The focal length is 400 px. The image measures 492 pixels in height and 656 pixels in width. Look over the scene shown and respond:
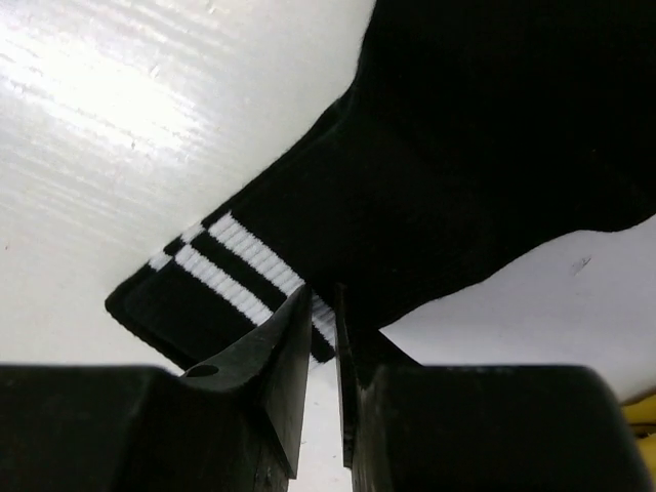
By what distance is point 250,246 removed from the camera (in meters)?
0.136

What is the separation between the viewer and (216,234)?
0.443 ft

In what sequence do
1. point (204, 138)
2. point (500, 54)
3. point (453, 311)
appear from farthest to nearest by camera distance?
point (453, 311) → point (204, 138) → point (500, 54)

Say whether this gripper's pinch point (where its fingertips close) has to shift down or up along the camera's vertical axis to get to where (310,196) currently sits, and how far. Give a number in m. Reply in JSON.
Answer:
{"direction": "up", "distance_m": 0.033}

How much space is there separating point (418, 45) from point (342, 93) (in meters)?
0.024

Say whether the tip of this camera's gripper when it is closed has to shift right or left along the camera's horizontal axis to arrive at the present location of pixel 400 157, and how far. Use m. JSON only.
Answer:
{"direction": "right", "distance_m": 0.024}

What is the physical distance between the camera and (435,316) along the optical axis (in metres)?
0.154

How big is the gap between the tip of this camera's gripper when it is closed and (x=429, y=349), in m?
0.052

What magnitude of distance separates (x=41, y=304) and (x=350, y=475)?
15.0 centimetres

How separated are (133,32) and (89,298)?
0.102m

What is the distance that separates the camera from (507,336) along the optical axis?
158 millimetres

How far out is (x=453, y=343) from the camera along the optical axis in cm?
16.1

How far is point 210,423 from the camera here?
4.9 cm

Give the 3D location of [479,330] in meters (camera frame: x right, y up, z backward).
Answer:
(0.056, -0.034, -0.157)

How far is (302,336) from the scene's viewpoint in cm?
12.4

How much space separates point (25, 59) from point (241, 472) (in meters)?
0.124

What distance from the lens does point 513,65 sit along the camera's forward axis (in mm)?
101

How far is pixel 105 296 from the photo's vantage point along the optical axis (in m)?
0.156

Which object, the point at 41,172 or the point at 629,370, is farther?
the point at 629,370

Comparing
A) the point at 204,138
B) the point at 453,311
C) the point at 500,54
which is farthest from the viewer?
the point at 453,311

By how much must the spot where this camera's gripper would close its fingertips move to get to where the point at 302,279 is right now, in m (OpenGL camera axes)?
(-0.006, 0.006, 0.008)

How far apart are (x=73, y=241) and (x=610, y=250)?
7.41 inches

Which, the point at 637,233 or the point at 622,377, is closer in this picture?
the point at 637,233

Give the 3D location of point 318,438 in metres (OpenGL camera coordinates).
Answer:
(-0.009, -0.096, -0.198)

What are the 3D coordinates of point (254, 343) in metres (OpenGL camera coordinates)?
(-0.019, -0.023, -0.091)

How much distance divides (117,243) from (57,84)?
54mm

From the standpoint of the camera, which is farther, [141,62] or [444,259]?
[444,259]
